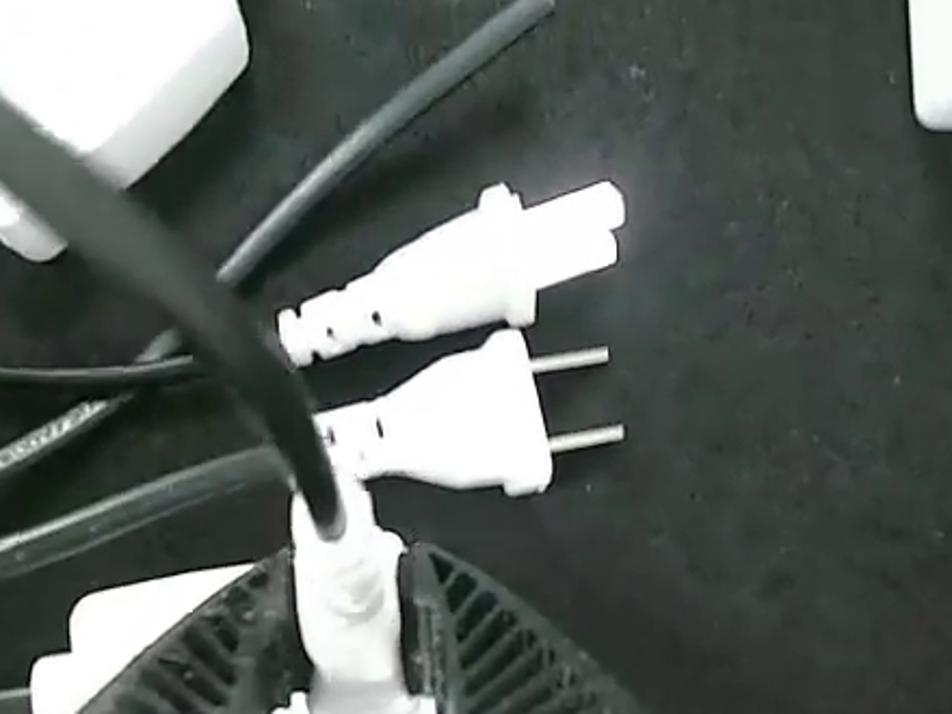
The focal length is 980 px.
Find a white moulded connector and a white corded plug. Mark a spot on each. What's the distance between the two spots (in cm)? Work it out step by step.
White moulded connector: pixel (468, 271), depth ~ 13.6 cm
White corded plug: pixel (349, 615), depth ~ 12.1 cm
Difference across the image ~ 4.8 cm
Depth difference = 13.6 - 12.1 = 1.5 cm
Total distance = sqrt(difference across the image**2 + depth difference**2) = sqrt(4.8**2 + 1.5**2) = 5.0 cm
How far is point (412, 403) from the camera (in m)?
0.137
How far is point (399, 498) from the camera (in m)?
0.150
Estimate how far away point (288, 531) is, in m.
0.149
